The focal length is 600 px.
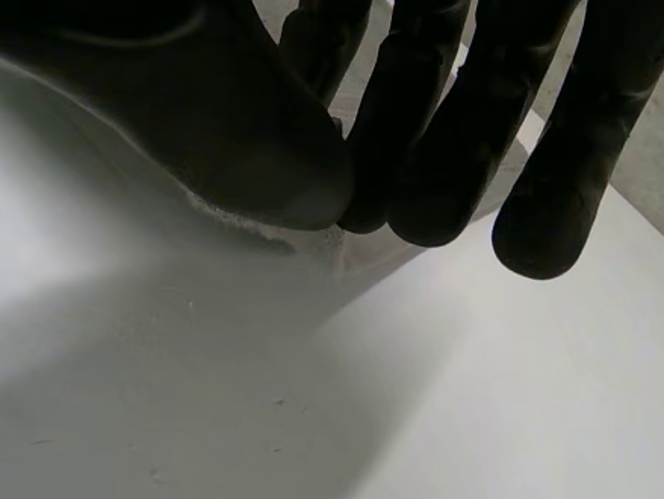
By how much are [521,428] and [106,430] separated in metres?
0.15

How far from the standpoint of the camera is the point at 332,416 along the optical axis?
177mm

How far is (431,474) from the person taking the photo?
0.601 ft

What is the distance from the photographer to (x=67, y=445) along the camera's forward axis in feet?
0.44

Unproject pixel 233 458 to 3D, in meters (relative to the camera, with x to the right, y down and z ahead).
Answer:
(-0.025, 0.054, 0.151)

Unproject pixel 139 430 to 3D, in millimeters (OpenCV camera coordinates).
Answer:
(-47, 44, 144)

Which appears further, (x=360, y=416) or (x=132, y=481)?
(x=360, y=416)

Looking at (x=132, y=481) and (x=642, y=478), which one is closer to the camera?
(x=132, y=481)

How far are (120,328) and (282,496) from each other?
6.1 centimetres

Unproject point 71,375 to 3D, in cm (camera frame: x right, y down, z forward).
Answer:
(-6.3, 3.1, 14.4)

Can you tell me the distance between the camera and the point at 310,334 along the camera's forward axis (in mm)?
196

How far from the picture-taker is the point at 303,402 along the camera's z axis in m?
0.17

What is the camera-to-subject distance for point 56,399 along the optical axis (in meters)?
0.14

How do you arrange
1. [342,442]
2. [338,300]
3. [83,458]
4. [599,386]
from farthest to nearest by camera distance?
[599,386] > [338,300] > [342,442] > [83,458]

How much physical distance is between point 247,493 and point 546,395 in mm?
153

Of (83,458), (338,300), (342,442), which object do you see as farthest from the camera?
(338,300)

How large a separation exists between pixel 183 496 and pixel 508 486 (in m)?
0.12

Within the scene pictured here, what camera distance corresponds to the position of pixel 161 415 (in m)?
0.15

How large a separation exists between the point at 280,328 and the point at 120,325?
1.99 inches

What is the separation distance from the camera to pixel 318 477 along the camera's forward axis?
0.524 ft

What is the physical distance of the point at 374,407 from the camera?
0.19 metres

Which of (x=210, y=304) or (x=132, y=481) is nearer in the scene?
(x=132, y=481)

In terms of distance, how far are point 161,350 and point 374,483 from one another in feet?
0.23
